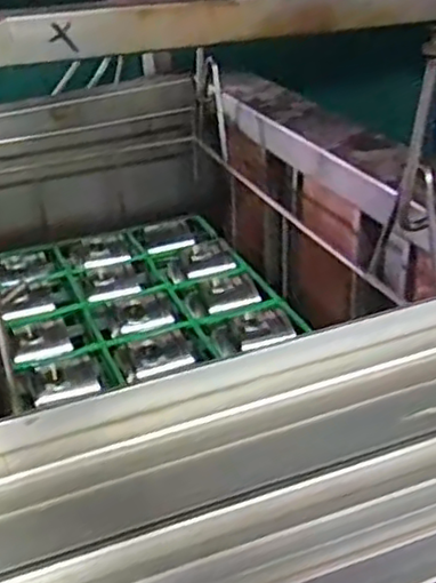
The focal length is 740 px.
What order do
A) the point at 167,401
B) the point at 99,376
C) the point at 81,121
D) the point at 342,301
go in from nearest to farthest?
the point at 167,401
the point at 99,376
the point at 342,301
the point at 81,121

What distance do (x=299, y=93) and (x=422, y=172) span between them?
54.8cm

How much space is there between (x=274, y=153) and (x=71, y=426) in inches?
42.78

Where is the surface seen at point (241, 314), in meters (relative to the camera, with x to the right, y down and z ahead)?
(0.035, 0.038, 1.204)

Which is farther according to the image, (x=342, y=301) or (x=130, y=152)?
(x=130, y=152)

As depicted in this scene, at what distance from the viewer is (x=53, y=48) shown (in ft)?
1.983

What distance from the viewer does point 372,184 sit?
3.542 feet

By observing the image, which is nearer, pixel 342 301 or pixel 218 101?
pixel 342 301

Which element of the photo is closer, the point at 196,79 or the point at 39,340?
the point at 39,340

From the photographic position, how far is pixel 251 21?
647 millimetres

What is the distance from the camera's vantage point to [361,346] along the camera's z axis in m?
0.355

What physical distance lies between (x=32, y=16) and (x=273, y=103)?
842 millimetres

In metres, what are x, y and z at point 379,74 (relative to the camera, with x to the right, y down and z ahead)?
(0.246, -0.335, 1.192)

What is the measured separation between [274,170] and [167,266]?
10.51 inches

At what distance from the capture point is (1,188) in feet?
4.933

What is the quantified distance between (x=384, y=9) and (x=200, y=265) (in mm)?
739

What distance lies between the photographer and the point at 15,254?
1.367m

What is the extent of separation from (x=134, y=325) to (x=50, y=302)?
166 mm

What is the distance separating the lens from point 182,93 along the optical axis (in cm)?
149.9

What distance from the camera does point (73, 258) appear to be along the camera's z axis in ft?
4.723

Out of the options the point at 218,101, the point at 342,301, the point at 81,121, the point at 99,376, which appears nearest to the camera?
the point at 99,376

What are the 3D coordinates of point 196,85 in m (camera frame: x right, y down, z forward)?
(-0.043, -0.388, 1.411)

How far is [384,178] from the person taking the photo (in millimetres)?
1061
